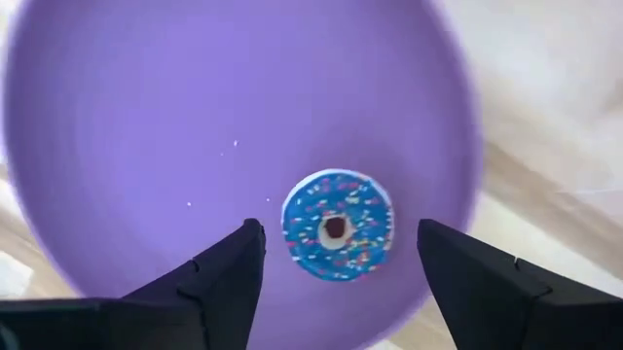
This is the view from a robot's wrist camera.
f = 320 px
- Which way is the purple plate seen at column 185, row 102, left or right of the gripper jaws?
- left
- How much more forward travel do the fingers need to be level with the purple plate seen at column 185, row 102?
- 1.9 in
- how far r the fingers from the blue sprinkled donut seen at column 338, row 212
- 0.9 in
